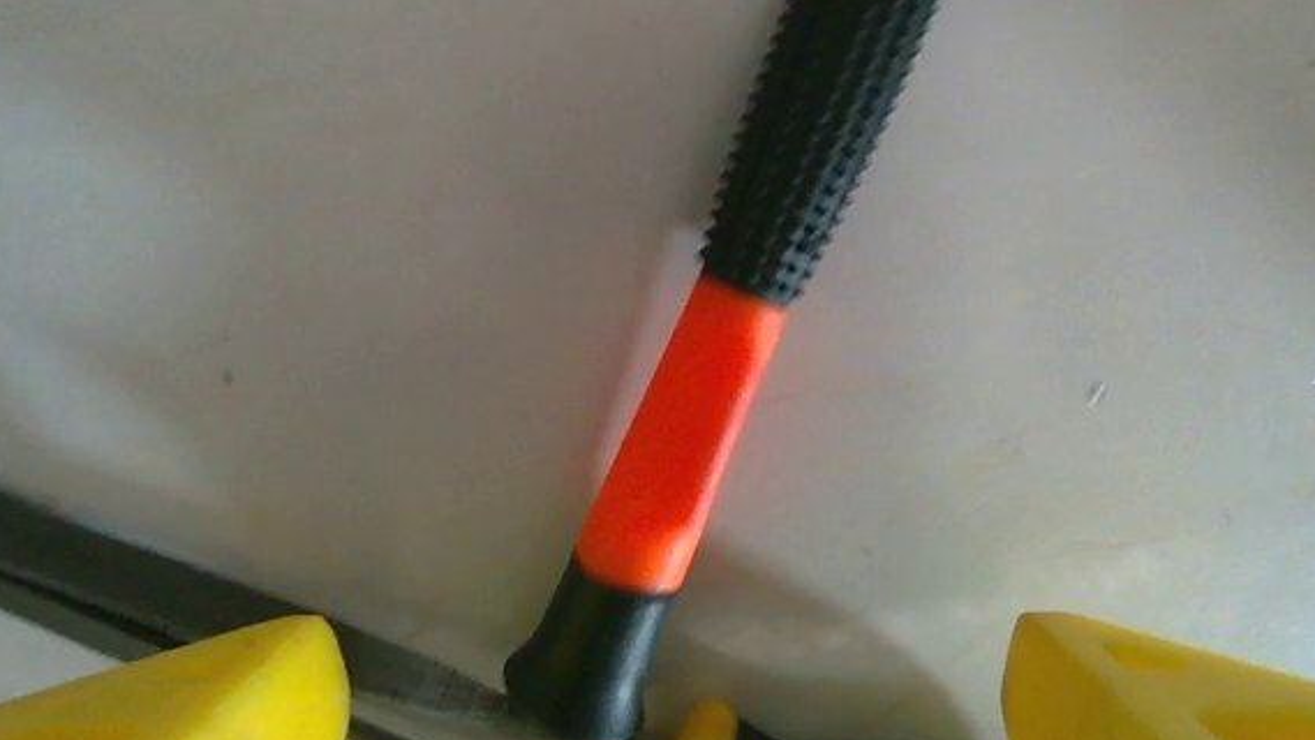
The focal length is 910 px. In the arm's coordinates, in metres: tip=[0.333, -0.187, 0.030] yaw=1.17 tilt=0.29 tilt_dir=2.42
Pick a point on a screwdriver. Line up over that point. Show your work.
Screwdriver: at (784, 209)
Going straight down, the gripper lands at: (671, 653)
Gap right in the image ≈ 0.012 m
Gap up in the image ≈ 0.046 m
Image right, in the arm's axes = (cos(yaw), sin(yaw)) = (cos(1.17), sin(1.17)) = (0.390, 0.921)
Image up, in the arm's axes = (-sin(yaw), cos(yaw)) = (-0.921, 0.390)
Move = gap right × image right + gap up × image up = 0.012 × (0.390, 0.921) + 0.046 × (-0.921, 0.390) = (-0.038, 0.029) m
New position = tip + move = (0.333, -0.187) + (-0.038, 0.029) = (0.295, -0.158) m
Distance to move = √((-0.038)² + 0.029²) = 0.048 m
Lined up before moving (within 0.02 m)? 0.048 ≥ 0.02, so no
